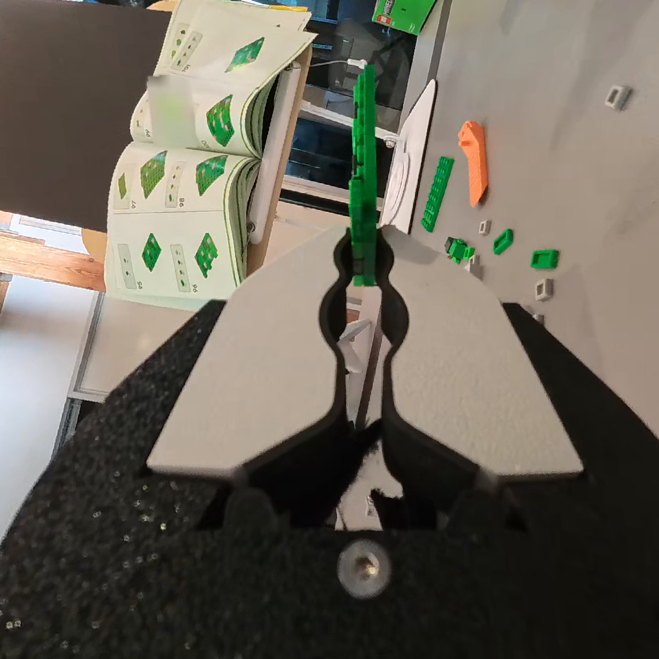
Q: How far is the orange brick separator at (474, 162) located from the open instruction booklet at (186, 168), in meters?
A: 0.319 metres
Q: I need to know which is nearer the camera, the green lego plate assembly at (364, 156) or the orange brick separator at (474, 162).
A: the green lego plate assembly
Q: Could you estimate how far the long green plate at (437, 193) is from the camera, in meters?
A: 0.359 metres
